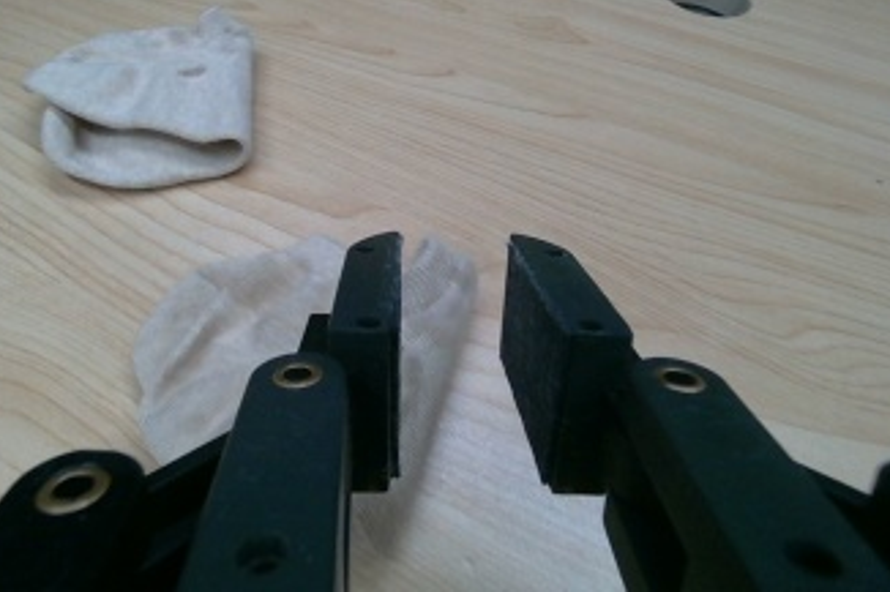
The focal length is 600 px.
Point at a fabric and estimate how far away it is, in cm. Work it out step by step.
Position in the image: (148, 91)
Edges: (43, 133), (250, 84)
Apparent size = √((250 - 43)² + (133 - 84)²) = 213 px
Physical size ≈ 7.9 cm
Depth = focal length · physical size / apparent size = 600 · 7.9 / 213 = 22.3 cm
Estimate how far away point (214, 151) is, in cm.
22.8
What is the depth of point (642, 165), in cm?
24.3
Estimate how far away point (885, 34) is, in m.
0.32
